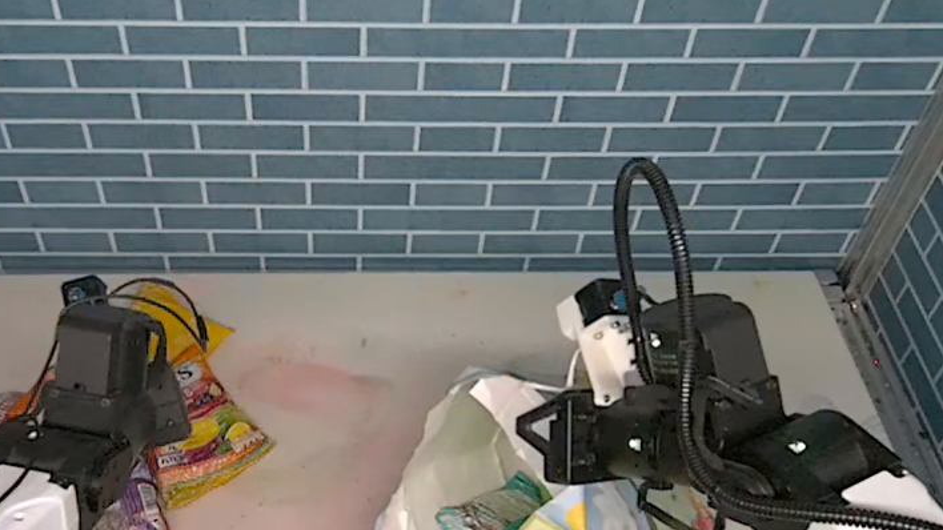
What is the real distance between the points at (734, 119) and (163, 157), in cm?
65.8
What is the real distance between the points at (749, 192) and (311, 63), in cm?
54.9
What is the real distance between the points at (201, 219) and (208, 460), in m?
0.34
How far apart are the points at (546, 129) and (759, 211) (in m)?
0.31
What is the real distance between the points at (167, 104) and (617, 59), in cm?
49.5
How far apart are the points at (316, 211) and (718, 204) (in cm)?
49.5
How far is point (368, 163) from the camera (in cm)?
115.6
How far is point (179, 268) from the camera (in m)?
1.28
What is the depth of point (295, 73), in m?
1.06
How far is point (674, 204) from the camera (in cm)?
57.7
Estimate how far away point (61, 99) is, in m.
1.09
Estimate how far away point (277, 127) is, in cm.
111.7
